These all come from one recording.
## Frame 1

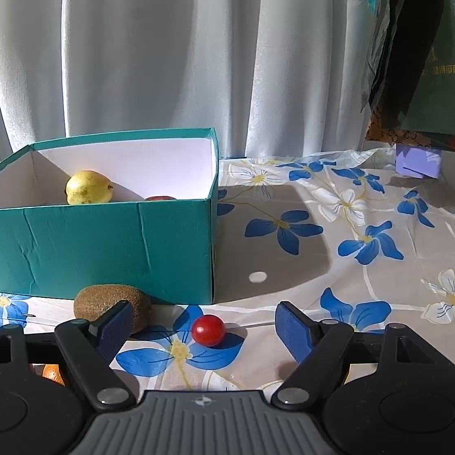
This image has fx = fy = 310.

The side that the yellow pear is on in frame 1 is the left.
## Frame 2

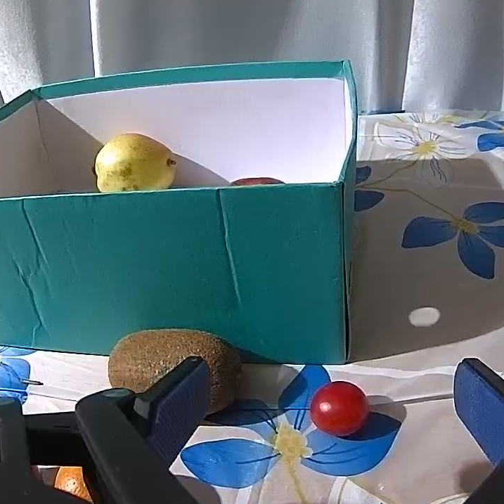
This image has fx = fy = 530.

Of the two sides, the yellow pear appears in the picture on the left.
